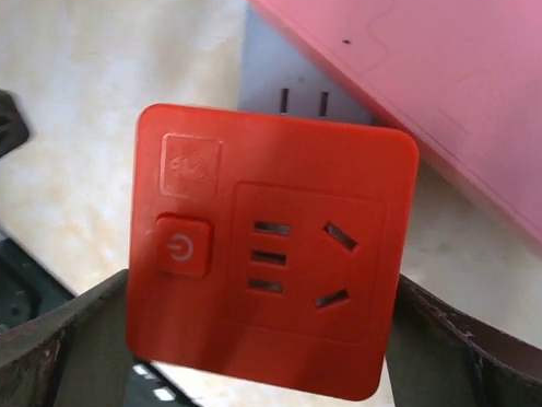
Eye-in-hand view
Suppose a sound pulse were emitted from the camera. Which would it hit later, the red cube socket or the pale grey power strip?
the pale grey power strip
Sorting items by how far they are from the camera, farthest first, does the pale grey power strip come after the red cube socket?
no
